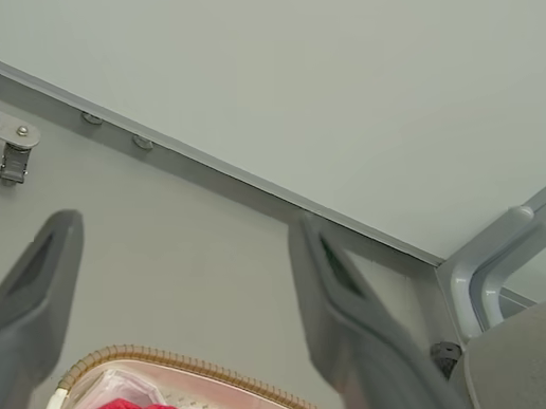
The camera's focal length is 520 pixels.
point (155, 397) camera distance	452 mm
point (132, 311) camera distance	629 mm
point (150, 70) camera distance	693 mm
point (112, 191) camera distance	740 mm
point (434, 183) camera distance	853 mm
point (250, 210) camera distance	891 mm
